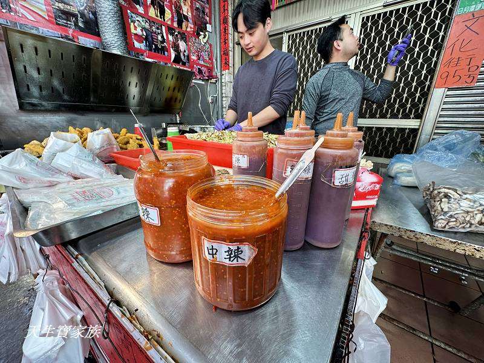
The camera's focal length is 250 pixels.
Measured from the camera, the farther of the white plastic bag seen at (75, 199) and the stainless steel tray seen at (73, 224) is the white plastic bag.
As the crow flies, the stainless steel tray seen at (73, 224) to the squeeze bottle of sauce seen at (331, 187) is 51.4 centimetres.
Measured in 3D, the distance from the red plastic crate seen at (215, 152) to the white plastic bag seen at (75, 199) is 42.6 centimetres.
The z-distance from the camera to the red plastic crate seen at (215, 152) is 84.8 centimetres.
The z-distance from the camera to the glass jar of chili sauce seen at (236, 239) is 34.0 centimetres.
